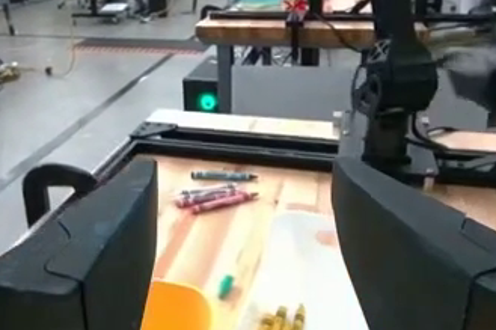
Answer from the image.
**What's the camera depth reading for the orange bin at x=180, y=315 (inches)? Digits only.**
14.4

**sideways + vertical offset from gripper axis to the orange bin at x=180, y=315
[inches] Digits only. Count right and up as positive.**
(-1.2, -8.8)

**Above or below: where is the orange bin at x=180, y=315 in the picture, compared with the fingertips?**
below

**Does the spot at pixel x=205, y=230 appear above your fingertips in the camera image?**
no

